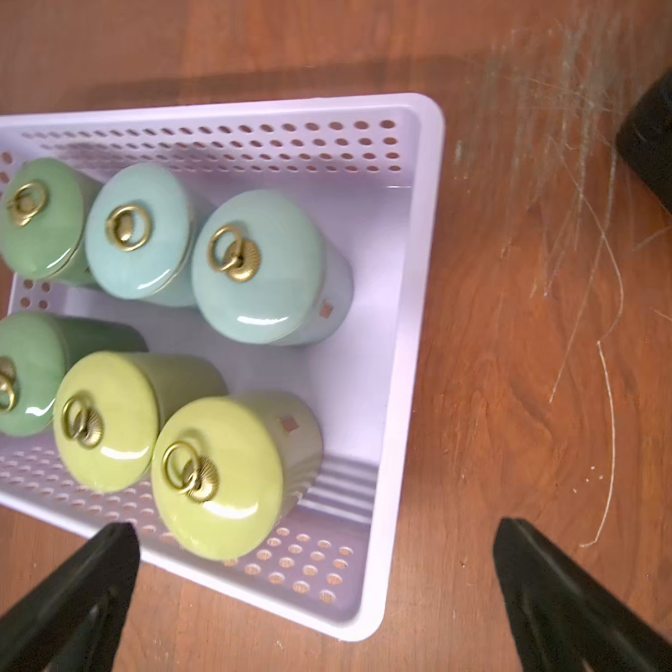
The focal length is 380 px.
(1) I'm trying to figure out the layout here. Is the pale blue canister at 274,288 on the left or the right of the yellow-green canister at 121,393 in the photo? Format: JSON
Solution: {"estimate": "right"}
(2) Is the basket at 349,155 located up or down from the pale blue canister at 274,288, as seen in the picture? Format: JSON
Solution: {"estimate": "up"}
(3) Someone wants to drag the basket at 349,155 to the yellow-green canister at 121,393. Do they drag it right or left in the picture? Format: JSON
Solution: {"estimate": "left"}
